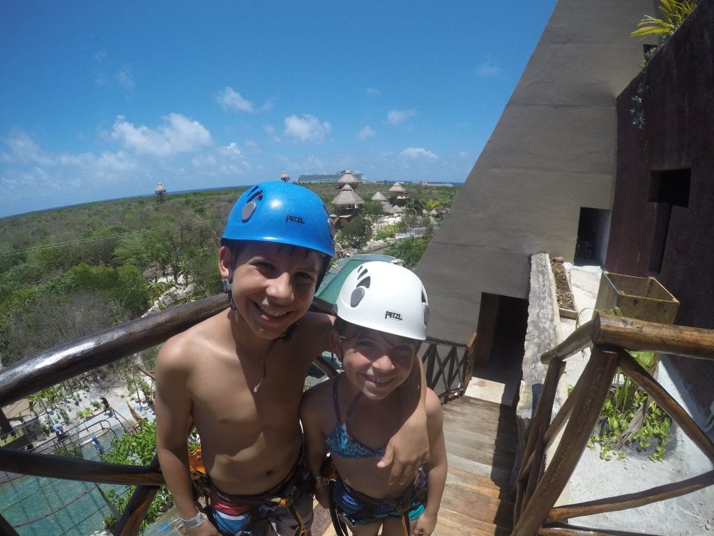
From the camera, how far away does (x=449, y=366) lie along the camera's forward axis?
8.47 metres

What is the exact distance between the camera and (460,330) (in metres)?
8.35

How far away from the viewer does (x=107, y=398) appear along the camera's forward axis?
604 inches

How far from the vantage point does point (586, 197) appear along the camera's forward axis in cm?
719

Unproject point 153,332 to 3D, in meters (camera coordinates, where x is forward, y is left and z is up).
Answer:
(1.52, 0.80, -0.25)

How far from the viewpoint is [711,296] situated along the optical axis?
3.32 meters

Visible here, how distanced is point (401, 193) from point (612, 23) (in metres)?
40.0

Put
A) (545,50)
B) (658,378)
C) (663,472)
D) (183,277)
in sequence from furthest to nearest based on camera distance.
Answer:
(183,277) > (545,50) > (658,378) > (663,472)

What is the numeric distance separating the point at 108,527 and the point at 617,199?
41.7 feet

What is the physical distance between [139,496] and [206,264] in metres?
23.9

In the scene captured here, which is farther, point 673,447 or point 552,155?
point 552,155

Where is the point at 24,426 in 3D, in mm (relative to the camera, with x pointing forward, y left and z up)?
(11211, 9673, -4598)

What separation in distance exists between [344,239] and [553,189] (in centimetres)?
2497

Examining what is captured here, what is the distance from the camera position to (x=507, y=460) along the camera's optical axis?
4.60 m

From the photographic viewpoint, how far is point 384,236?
33188 millimetres

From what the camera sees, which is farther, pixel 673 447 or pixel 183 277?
pixel 183 277

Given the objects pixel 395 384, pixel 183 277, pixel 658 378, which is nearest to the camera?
pixel 395 384

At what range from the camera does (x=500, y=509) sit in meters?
3.32

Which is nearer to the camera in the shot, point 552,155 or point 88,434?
point 552,155

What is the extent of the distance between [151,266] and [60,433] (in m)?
18.7

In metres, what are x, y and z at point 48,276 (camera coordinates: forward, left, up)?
(25.17, 20.17, -0.52)

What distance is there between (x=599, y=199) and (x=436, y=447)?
23.0 ft

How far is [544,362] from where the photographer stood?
2285mm
